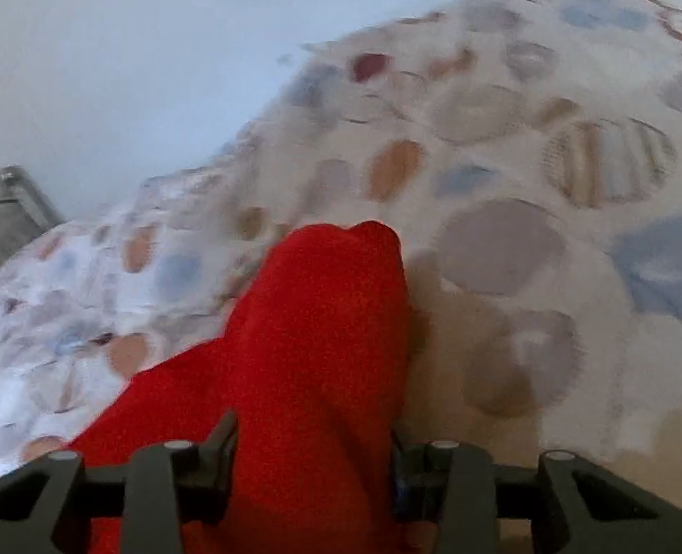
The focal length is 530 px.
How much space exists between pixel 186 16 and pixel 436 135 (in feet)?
3.903

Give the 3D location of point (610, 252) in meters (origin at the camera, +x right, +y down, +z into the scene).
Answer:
(0.133, -0.013, 0.237)

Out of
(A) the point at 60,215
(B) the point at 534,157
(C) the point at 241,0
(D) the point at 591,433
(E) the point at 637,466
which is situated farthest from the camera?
(A) the point at 60,215

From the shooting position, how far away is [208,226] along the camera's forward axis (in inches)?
20.11

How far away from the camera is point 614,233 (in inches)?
9.58

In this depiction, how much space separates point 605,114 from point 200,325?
0.366 meters

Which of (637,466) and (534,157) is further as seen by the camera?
(534,157)

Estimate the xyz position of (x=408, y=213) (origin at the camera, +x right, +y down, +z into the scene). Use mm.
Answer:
(45, -42, 348)

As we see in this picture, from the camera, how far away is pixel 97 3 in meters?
1.290

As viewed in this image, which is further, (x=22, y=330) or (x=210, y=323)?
(x=22, y=330)

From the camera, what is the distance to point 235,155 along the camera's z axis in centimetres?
53.4

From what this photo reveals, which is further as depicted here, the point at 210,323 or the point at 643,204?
the point at 210,323

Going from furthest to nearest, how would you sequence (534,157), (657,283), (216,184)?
(216,184) > (534,157) > (657,283)

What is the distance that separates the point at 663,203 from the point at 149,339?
44.2cm

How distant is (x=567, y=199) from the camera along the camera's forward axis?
279mm

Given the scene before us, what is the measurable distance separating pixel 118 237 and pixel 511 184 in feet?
1.565

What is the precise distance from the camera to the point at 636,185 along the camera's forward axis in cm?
25.6

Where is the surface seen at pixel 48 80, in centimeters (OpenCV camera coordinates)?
(-95.5, -66.3, 146.4)

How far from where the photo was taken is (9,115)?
5.158ft

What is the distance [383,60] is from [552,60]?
0.185 metres

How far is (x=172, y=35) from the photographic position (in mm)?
1324

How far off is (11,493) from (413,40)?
0.537m

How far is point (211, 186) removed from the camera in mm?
524
